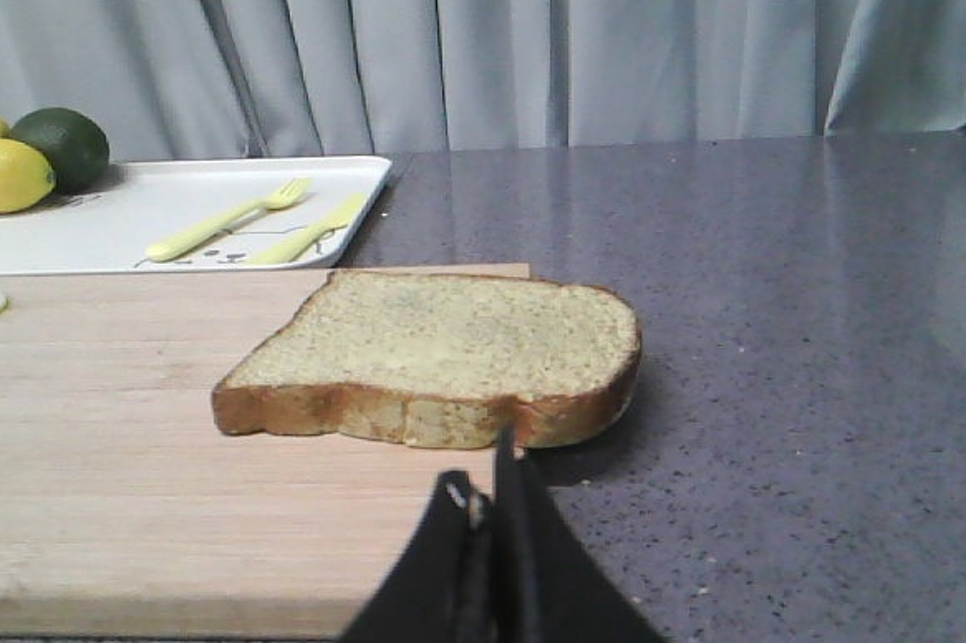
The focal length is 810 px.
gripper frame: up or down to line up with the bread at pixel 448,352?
Move the gripper down.

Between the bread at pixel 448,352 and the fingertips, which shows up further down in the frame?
In the frame, the fingertips appear further down.

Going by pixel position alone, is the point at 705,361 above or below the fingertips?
In the picture, the point at 705,361 is above the fingertips.

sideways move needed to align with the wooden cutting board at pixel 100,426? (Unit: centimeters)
It's 14.0 centimeters to the left.

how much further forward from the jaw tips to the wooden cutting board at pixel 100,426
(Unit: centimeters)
Looks like 16.4 centimeters.

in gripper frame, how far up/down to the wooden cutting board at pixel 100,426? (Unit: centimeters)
Move 7.5 centimeters down.

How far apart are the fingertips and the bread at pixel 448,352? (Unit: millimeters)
It's 184 millimeters.

